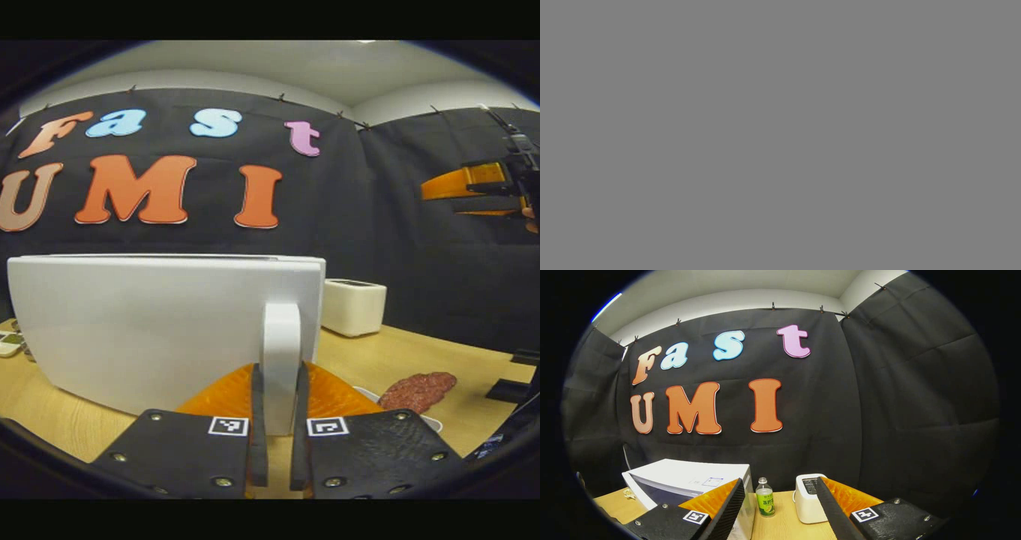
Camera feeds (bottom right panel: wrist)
the green label at x=765, y=497 observed depth: 17 inches.
the spot at pixel x=693, y=479 observed depth: 13 inches.
the rounded cream toaster at x=809, y=498 observed depth: 14 inches.
the boxy white microwave oven at x=689, y=484 observed depth: 11 inches.
